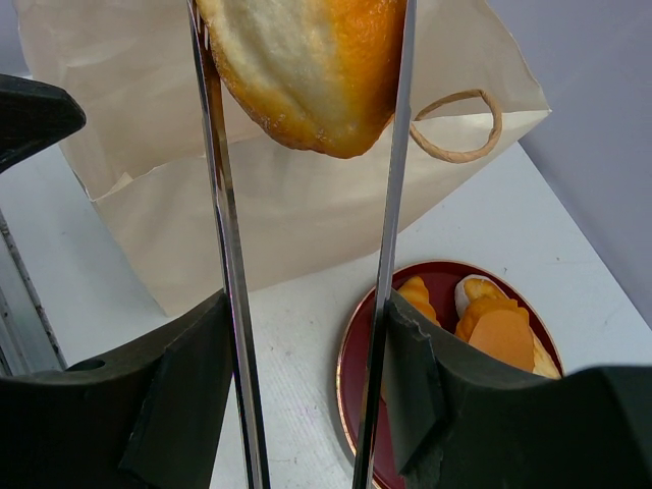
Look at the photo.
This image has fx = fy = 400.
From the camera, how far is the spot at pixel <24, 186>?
44.3 centimeters
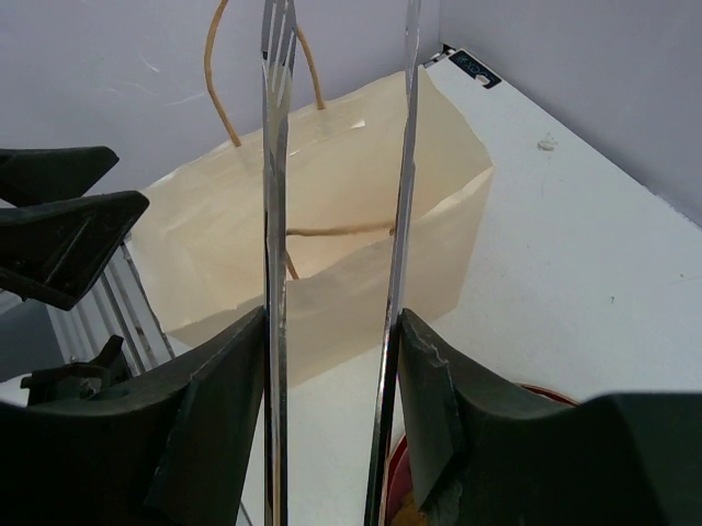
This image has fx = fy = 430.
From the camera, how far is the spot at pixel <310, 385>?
55.9 centimeters
